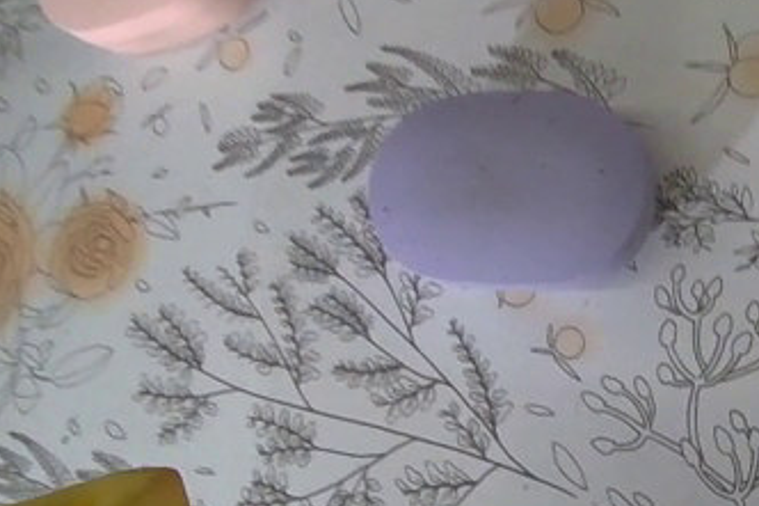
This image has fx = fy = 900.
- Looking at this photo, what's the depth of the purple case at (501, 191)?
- approximately 7.0 in
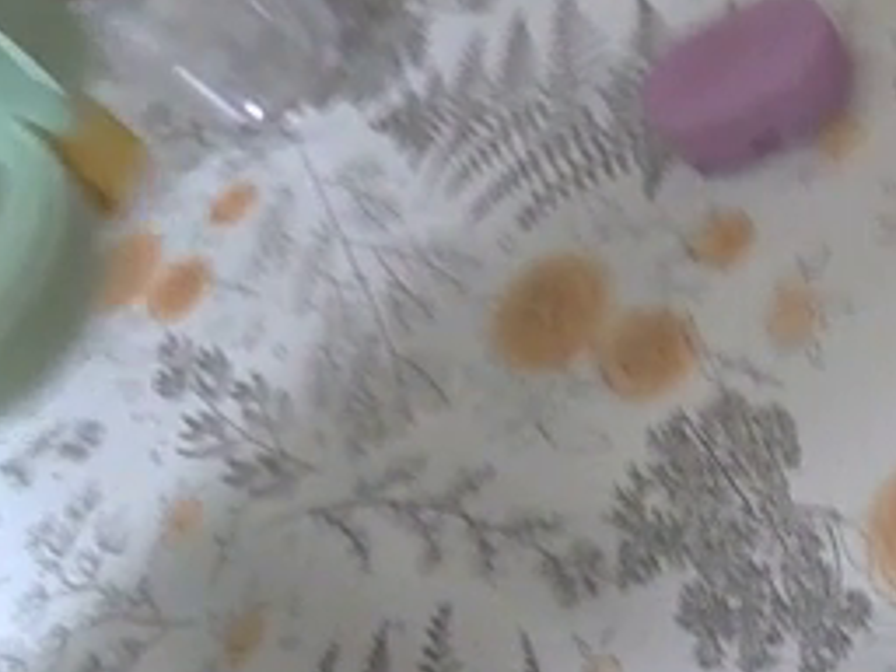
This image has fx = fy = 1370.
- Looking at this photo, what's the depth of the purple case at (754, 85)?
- approximately 14.9 in
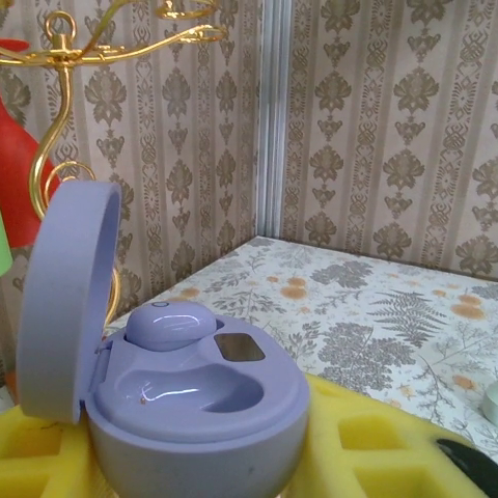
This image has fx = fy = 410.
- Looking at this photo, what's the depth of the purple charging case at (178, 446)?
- approximately 2.2 in
